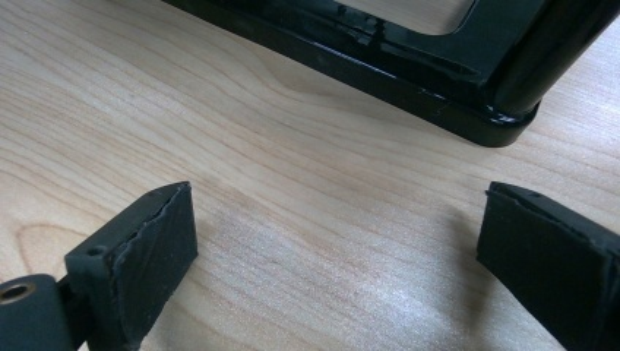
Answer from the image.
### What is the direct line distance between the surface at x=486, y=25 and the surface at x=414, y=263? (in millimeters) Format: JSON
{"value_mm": 99}

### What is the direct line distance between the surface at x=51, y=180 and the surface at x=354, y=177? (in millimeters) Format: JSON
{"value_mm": 107}

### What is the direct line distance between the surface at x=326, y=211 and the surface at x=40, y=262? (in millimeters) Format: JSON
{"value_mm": 91}

